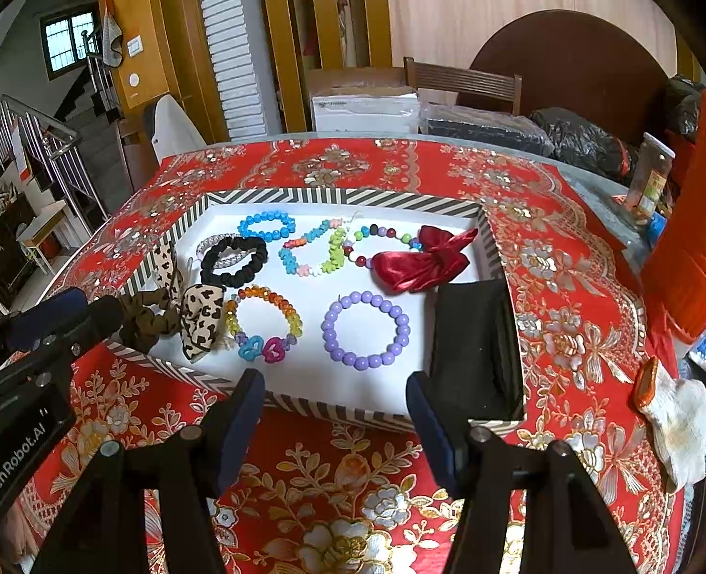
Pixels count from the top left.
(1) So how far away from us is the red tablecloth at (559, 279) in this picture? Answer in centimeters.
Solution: roughly 25.5 cm
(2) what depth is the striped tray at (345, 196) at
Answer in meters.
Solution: roughly 0.308 m
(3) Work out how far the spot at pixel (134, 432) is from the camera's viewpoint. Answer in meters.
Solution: roughly 0.159 m
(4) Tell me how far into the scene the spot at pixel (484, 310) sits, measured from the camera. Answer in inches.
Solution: roughly 7.1 in
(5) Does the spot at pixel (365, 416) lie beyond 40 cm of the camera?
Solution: nope
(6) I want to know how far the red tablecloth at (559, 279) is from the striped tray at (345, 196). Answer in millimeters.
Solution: roughly 250 mm
